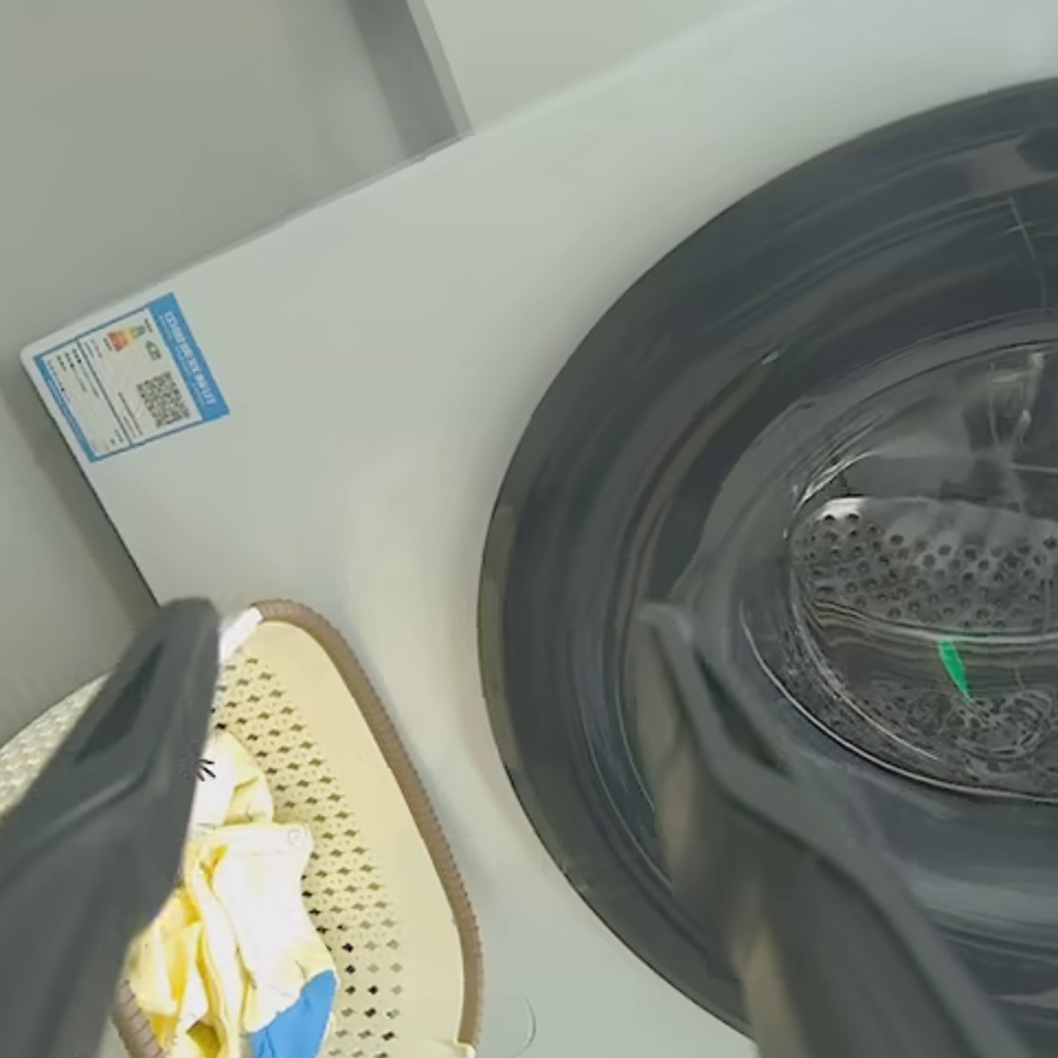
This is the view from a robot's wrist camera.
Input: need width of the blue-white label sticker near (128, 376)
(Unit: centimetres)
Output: about 6.4 centimetres
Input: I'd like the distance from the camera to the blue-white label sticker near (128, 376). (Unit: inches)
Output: about 22.3 inches
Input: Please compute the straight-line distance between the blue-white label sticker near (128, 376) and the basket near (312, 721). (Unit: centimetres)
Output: about 21.4 centimetres
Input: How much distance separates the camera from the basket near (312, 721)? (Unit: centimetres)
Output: about 60.3 centimetres
